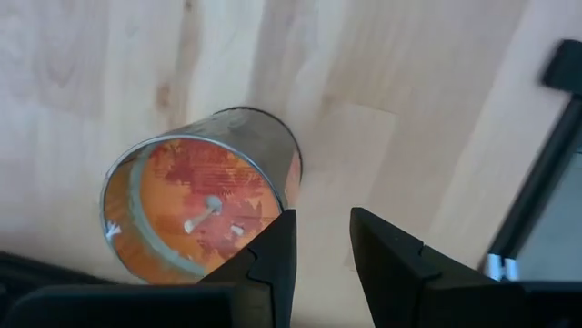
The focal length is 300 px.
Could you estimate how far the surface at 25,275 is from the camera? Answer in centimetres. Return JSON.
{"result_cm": 22.7}

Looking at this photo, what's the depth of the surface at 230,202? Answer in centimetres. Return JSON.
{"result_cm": 12.9}

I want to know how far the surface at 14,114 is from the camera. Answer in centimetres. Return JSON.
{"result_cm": 21.0}

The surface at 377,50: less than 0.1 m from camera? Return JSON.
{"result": false}

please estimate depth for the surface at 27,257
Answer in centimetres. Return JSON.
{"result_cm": 23.1}

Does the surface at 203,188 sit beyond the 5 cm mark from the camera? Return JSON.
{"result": true}

